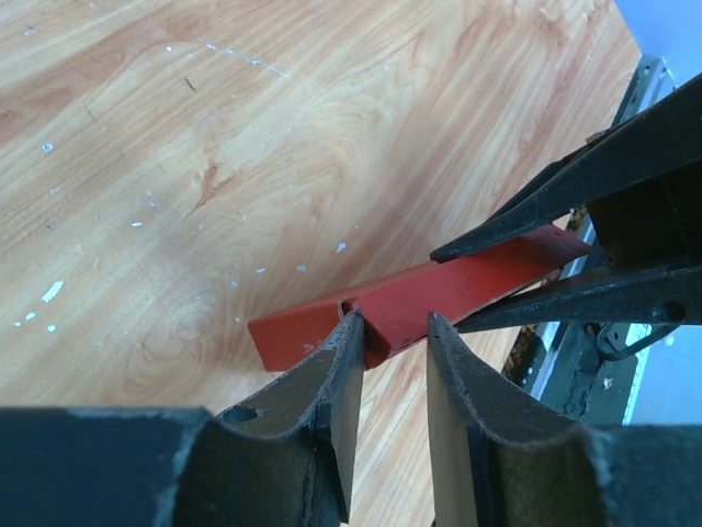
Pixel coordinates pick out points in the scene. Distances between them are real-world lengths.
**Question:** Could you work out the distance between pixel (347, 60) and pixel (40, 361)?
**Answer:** 21.0 cm

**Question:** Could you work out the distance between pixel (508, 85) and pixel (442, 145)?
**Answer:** 10.4 cm

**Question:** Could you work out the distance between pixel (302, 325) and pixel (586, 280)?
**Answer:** 10.8 cm

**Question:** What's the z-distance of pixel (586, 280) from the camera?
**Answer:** 17.0 cm

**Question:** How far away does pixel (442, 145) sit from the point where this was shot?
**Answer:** 30.8 cm

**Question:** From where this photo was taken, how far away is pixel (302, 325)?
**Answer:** 18.1 cm

